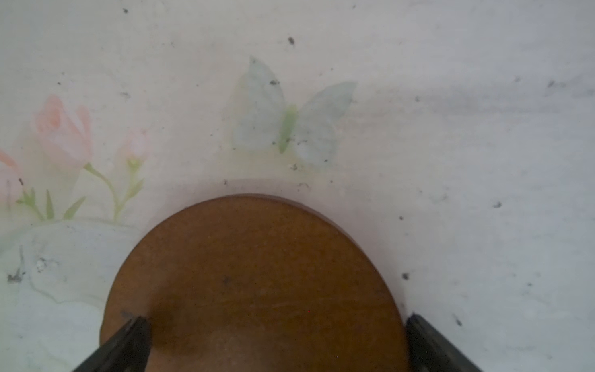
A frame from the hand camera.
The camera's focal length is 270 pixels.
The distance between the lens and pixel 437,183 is 9.9 centimeters.
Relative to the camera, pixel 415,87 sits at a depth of 9.8 centimeters.
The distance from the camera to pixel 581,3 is 9.4 centimeters.
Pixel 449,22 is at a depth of 9.6 centimeters.
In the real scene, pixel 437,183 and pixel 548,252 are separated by 4.2 centimeters, point to point.
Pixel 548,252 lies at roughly 9.9 centimeters from the camera.
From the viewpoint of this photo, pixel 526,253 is 9.9 centimeters away.
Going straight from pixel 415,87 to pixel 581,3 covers 5.6 centimeters.
